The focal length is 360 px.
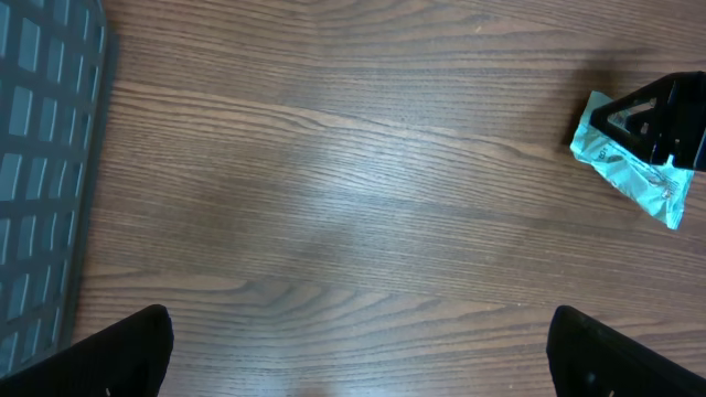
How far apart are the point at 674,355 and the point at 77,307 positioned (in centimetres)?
59.4

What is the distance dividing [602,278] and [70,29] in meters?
0.507

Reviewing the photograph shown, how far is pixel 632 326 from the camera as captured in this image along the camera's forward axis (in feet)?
1.226

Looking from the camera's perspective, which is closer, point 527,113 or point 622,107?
point 622,107

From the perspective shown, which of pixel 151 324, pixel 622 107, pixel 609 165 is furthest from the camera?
pixel 609 165

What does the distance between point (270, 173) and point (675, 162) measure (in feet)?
1.029

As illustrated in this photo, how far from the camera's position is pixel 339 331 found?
1.106 feet

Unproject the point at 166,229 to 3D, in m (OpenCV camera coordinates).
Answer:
(-0.168, 0.027, 0.318)

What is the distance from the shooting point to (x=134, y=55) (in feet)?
1.025

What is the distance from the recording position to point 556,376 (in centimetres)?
8.8

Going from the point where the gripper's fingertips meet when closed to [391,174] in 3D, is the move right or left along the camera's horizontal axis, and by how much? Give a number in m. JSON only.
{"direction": "right", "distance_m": 0.035}

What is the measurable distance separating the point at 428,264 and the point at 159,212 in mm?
252

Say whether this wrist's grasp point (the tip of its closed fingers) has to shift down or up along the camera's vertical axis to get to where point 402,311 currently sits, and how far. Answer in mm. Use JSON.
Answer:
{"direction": "down", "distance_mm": 74}

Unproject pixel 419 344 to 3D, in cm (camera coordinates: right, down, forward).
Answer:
(6.3, 14.1, 34.7)

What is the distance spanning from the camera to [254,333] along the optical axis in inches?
12.92

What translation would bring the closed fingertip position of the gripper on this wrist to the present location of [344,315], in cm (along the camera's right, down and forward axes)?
(-0.8, 7.6, 24.2)

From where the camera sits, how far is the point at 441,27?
34.4 cm

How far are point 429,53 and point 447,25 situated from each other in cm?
3.3

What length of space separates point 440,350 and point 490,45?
303 mm

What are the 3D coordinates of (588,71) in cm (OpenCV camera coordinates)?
(23.9, -13.2, 36.3)

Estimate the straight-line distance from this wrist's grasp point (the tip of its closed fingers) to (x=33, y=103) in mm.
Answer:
244

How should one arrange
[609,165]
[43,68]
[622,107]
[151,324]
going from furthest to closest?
[609,165] > [622,107] > [43,68] > [151,324]

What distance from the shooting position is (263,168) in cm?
32.7

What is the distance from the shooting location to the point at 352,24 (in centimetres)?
33.4

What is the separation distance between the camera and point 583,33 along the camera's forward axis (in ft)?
1.188

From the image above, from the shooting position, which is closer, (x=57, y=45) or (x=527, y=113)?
(x=57, y=45)
